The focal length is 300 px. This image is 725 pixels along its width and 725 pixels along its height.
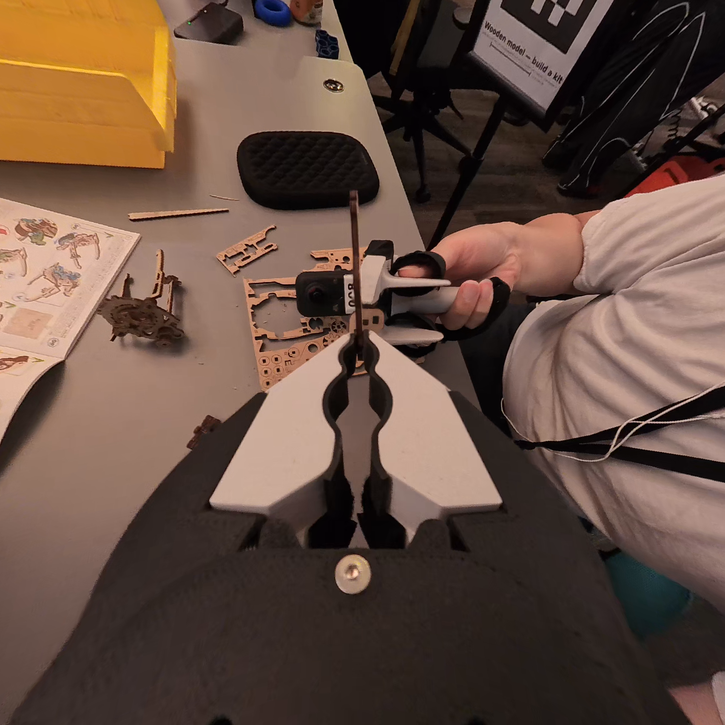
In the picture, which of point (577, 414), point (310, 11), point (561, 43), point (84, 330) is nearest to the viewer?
point (84, 330)

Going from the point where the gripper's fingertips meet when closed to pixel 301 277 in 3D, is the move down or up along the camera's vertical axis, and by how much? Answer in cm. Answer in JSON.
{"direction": "up", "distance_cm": 6.9}

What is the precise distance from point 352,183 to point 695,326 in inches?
15.73

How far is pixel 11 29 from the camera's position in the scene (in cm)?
36.9

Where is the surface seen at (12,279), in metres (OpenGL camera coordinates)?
(-0.334, 0.079, -0.290)

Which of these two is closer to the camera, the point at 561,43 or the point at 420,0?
the point at 561,43

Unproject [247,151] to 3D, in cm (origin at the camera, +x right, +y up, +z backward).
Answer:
(-14.8, 27.3, -39.2)

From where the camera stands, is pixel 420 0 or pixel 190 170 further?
pixel 420 0

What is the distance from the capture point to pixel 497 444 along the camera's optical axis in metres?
0.08

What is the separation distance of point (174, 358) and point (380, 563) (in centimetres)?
31.0

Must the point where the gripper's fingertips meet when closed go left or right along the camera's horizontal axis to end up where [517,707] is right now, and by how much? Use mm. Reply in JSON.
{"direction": "right", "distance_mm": 20}

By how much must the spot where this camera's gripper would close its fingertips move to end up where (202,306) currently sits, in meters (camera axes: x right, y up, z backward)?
(-0.168, 0.045, -0.169)

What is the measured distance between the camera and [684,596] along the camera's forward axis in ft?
1.41

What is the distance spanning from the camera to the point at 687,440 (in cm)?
26.8

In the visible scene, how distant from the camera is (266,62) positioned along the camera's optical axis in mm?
499

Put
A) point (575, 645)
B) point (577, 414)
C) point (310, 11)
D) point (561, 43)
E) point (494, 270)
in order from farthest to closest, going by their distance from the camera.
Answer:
point (310, 11) → point (561, 43) → point (577, 414) → point (494, 270) → point (575, 645)

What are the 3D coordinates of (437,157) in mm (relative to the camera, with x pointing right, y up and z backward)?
(401, 1101, -1635)

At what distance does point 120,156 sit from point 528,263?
46.6cm

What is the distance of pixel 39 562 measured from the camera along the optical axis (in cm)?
22.2

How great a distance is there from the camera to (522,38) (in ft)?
1.72

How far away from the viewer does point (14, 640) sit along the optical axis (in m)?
0.21

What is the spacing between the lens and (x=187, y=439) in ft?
0.89

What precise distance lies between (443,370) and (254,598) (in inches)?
12.89

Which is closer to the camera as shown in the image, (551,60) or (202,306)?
(202,306)

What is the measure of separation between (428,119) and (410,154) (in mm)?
202

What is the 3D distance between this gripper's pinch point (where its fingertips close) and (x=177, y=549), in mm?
113

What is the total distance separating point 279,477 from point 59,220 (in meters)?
0.43
